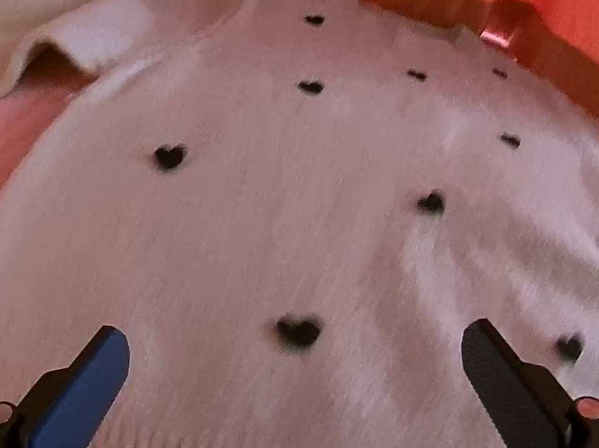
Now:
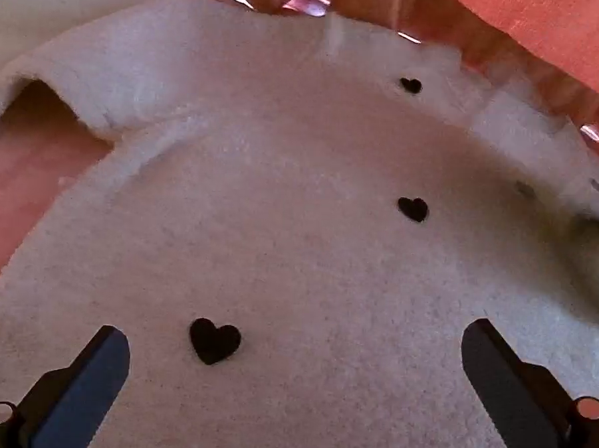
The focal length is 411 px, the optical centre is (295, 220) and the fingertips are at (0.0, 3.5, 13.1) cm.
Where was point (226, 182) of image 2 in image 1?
[181, 96]
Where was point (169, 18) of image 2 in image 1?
out of view
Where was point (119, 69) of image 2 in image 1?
[96, 29]
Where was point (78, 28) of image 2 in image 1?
[66, 13]
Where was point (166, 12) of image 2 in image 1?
out of view
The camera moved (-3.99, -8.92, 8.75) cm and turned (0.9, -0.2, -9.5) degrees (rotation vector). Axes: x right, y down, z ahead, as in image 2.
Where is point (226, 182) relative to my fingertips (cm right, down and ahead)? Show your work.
Match in image 1: (181, 96)
Lens distortion: too large to triangulate
Depth by eye ≈ 18.0 cm
Right of the camera = (x - centre x) * depth / focal length = (226 - 295) * 18.0 / 411 = -3.0 cm
Down from the camera = (y - centre y) * depth / focal length = (182 - 220) * 18.0 / 411 = -1.7 cm
From the fingertips = (right, down, depth) - fingertips = (-3.0, -1.7, 18.0) - (0.0, 3.5, 13.1) = (-3.0, -5.2, 4.9) cm
Between the fingers? no
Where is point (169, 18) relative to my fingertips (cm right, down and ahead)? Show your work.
Match in image 1: out of view, so can't triangulate
Depth by eye ≈ 20.4 cm
Right of the camera ≈ -7.1 cm
Down from the camera ≈ -11.4 cm
From the fingertips = (right, down, depth) - fingertips = (-7.1, -11.4, 20.4) - (0.0, 3.5, 13.1) = (-7.1, -14.9, 7.3) cm
Between the fingers? no
